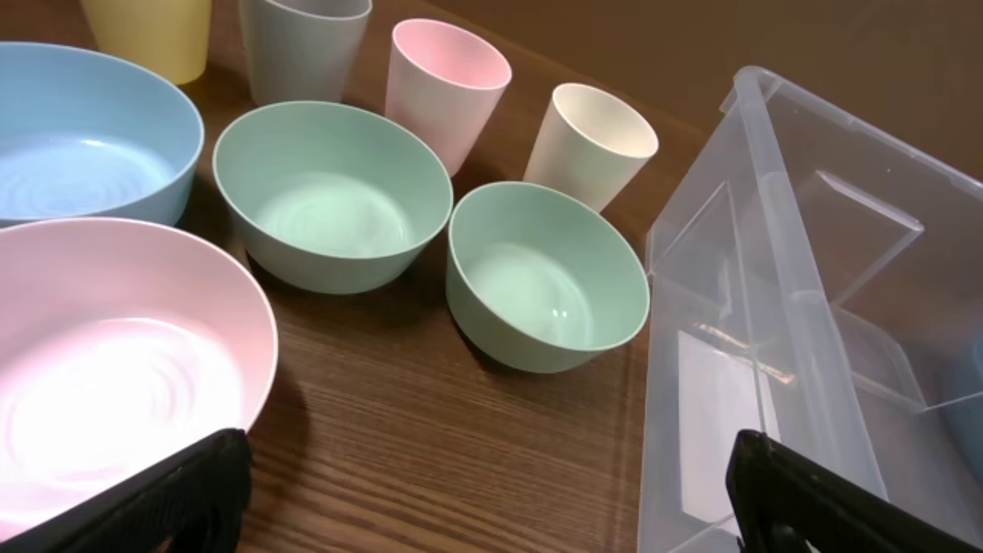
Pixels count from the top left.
To reach the blue bowl at (100,123), how far do I go left or right, up or down, forward or back? -> left by 21.3 centimetres, up by 2.9 centimetres, forward by 20.6 centimetres
Current distance from fingertips to the container at (848,291)? -> 42.5 centimetres
